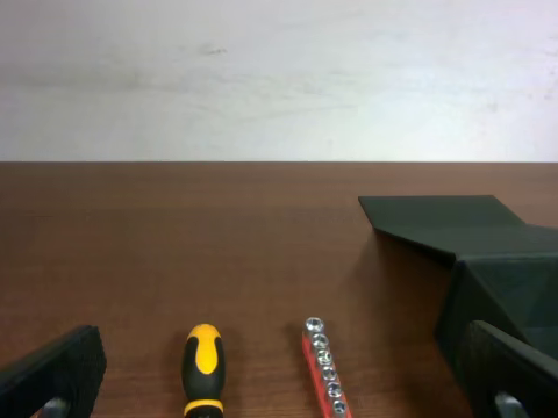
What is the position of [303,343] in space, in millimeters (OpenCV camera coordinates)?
(20, 105, 294)

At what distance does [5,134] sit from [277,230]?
44.0cm

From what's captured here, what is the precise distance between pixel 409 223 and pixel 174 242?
28.6 cm

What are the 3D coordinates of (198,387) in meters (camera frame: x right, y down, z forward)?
(-0.051, 0.114, 0.239)

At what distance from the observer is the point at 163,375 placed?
0.28 metres

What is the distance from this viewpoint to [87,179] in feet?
1.78

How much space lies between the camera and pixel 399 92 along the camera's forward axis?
58.5 centimetres

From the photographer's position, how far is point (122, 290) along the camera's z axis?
1.150 feet

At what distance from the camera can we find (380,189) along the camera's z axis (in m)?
0.55

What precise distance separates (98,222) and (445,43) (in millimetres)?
541

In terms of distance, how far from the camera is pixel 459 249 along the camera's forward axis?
303mm

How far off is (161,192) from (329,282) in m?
0.28

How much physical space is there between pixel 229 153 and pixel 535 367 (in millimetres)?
570

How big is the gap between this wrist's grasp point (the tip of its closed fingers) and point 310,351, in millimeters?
200

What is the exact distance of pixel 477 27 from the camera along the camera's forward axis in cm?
54.6

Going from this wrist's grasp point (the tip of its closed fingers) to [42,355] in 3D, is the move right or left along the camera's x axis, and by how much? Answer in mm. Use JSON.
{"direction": "left", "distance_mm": 47}

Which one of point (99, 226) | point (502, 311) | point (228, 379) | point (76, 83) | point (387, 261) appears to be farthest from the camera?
point (76, 83)

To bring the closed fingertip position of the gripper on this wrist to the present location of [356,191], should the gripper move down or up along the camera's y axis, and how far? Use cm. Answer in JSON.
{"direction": "up", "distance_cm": 6.0}

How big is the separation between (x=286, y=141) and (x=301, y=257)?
25.9cm

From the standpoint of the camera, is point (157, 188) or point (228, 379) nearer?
point (228, 379)

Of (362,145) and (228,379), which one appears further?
(362,145)

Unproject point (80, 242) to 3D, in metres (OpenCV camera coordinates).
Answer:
(-0.217, 0.036, 0.414)

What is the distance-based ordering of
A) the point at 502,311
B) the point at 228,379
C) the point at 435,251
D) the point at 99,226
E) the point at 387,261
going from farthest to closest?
the point at 99,226, the point at 387,261, the point at 435,251, the point at 228,379, the point at 502,311

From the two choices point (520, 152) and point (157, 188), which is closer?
point (157, 188)

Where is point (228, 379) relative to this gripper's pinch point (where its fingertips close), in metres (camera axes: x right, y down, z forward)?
(-0.037, 0.090, 0.180)

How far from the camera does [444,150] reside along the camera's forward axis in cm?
64.3

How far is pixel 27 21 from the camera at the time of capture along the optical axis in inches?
19.39
